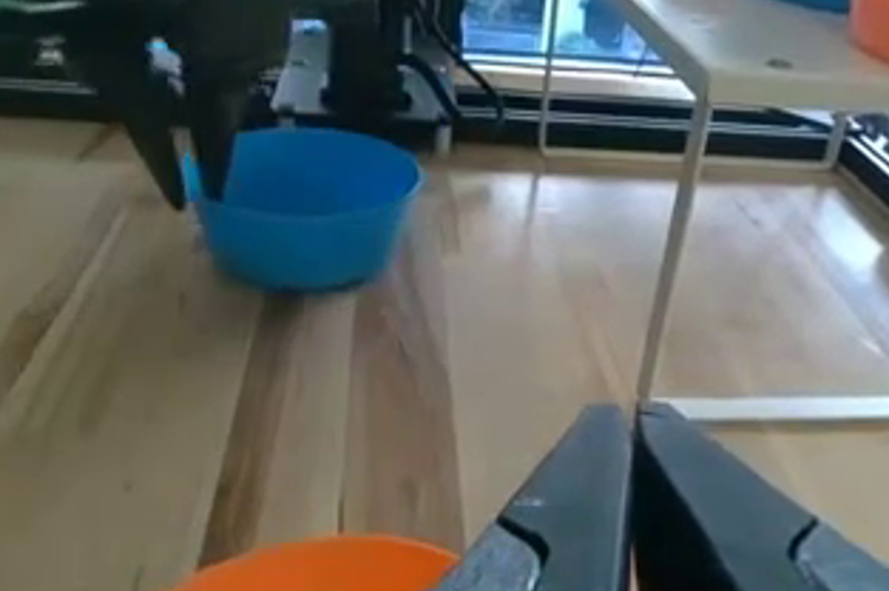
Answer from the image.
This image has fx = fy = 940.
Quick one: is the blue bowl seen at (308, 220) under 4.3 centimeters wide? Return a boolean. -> False
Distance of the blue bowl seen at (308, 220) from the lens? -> 43.1 centimeters.
